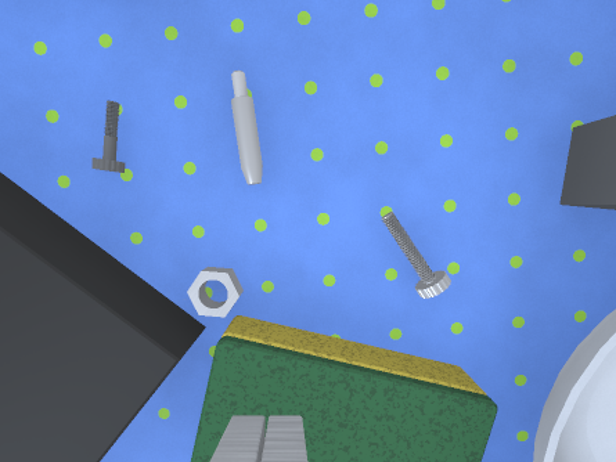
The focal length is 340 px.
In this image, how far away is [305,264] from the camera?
0.499 feet

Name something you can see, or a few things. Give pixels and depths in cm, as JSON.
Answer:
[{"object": "bolt", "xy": [428, 278], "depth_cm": 14.3}, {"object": "plug", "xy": [247, 130], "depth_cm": 13.9}, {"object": "sponge", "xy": [352, 414], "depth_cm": 12.5}, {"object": "nut", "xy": [205, 300], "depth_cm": 14.7}, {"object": "block", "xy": [613, 163], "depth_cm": 12.7}]

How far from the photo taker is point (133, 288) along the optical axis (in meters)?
0.140

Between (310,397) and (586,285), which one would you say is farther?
(586,285)

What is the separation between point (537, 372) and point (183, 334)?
0.523 feet

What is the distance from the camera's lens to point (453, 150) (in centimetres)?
14.9

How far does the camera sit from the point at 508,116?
14.8 centimetres

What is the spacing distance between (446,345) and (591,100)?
0.121 metres

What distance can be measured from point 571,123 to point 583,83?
0.017m

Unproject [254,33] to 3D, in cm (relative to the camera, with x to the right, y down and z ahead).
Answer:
(-2.3, -8.2, 14.5)

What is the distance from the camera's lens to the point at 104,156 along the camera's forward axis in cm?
14.0

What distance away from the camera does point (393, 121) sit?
0.148 m

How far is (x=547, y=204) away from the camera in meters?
0.151

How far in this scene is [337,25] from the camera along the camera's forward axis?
145mm

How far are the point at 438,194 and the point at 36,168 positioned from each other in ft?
0.575

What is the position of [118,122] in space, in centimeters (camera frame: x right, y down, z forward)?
(-8.1, -4.6, 14.7)
